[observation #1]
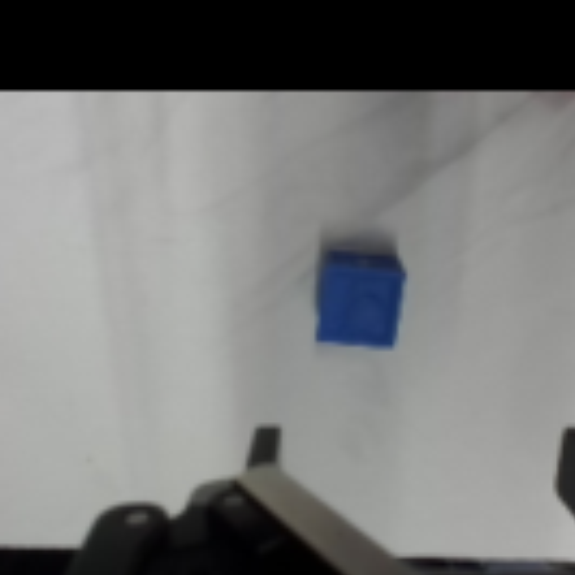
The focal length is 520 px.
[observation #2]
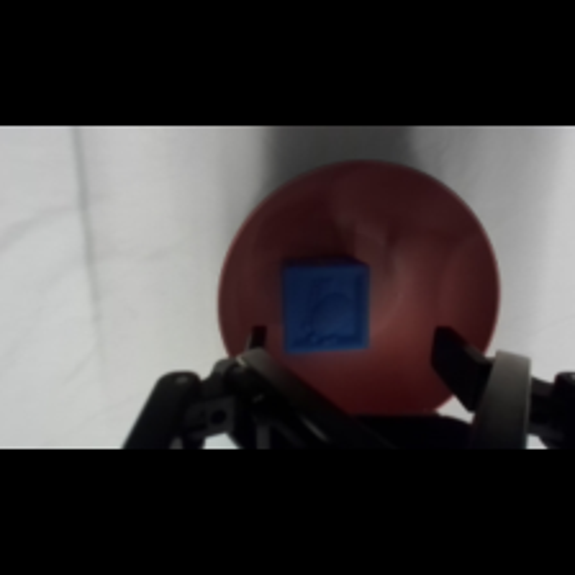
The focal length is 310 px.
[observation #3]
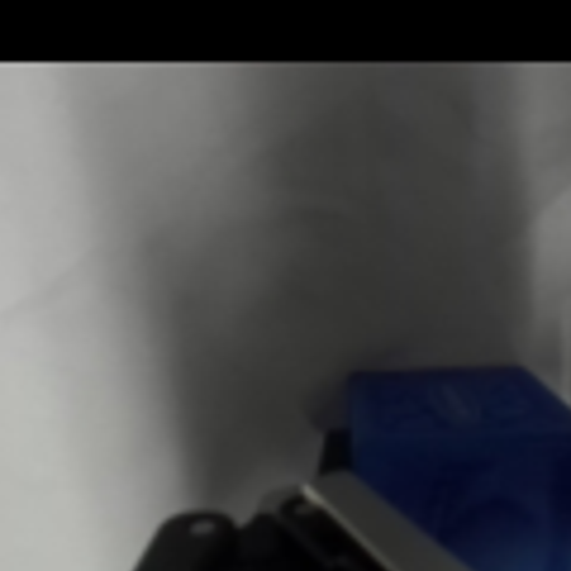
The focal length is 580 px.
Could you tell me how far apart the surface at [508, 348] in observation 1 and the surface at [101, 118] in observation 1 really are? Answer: Approx. 35.0 cm.
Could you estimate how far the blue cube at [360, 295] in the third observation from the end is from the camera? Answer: Approx. 36.2 cm.
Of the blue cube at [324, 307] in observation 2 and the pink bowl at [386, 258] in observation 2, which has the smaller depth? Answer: The blue cube.
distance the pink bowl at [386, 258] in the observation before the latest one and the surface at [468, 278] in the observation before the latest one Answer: Approx. 6.0 cm.
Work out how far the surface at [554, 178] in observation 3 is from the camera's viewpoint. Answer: Approx. 15.6 cm.
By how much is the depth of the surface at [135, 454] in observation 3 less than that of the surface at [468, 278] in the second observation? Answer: 3.9 cm.
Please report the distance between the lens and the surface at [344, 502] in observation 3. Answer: Approx. 9.8 cm.
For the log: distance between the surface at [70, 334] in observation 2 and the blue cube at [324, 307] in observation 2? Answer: Approx. 21.2 cm.
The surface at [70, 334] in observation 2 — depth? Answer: Approx. 25.7 cm.
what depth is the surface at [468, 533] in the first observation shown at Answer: Approx. 45.0 cm.
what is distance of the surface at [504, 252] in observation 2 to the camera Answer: Approx. 24.8 cm.
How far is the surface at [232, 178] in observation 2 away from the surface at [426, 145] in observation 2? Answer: Approx. 15.0 cm.
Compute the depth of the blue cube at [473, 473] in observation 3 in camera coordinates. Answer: Approx. 11.8 cm.
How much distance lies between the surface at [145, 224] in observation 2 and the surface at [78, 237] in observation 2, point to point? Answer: Approx. 5.4 cm.
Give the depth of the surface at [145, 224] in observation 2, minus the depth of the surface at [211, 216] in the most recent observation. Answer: 7.7 cm.
